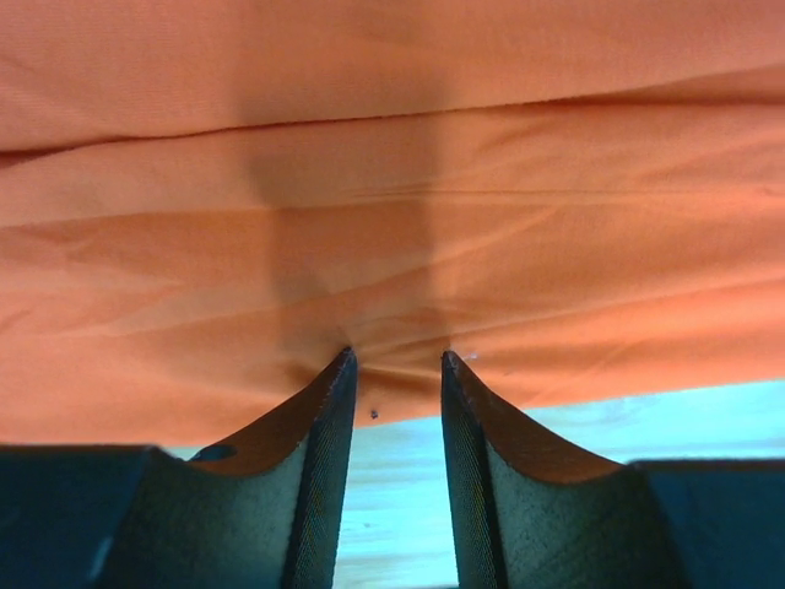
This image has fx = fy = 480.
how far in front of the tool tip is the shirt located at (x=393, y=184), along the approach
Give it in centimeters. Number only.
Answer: 1.3
